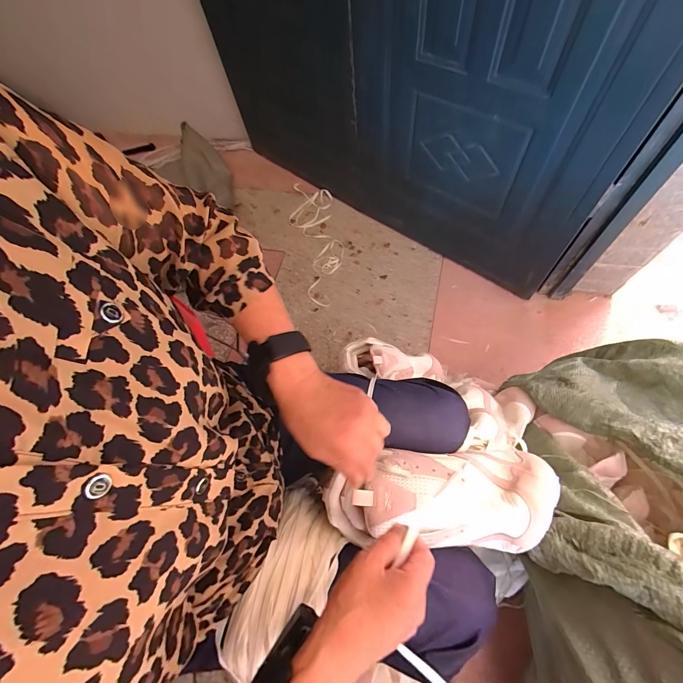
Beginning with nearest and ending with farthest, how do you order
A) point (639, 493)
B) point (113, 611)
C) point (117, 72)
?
point (113, 611)
point (639, 493)
point (117, 72)

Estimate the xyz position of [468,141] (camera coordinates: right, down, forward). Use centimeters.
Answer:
(29.0, -45.6, 76.3)

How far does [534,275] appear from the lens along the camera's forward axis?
89.2 centimetres

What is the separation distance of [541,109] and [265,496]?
830mm

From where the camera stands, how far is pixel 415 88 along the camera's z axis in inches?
29.50

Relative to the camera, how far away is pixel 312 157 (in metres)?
1.172

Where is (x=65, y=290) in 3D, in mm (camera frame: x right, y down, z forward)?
(-143, -27, 173)

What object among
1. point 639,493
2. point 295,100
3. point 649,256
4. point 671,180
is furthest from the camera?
point 295,100

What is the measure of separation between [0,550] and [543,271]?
102.7 cm

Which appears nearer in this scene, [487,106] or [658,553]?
[658,553]

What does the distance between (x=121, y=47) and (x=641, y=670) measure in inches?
80.94

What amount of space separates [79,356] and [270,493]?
0.234 metres

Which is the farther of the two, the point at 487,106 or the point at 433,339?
the point at 433,339

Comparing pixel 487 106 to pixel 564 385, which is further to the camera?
pixel 487 106

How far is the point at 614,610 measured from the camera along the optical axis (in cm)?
38.6

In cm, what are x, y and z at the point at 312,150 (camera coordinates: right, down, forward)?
(-9.9, -65.5, 114.4)

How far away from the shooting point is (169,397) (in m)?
0.215

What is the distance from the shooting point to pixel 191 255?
0.994 feet

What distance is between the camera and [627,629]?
367 millimetres

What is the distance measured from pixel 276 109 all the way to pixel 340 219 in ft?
1.356

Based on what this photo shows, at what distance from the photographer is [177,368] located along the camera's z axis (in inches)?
8.92

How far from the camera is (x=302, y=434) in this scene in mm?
305

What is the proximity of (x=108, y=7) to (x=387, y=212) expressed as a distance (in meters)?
1.210
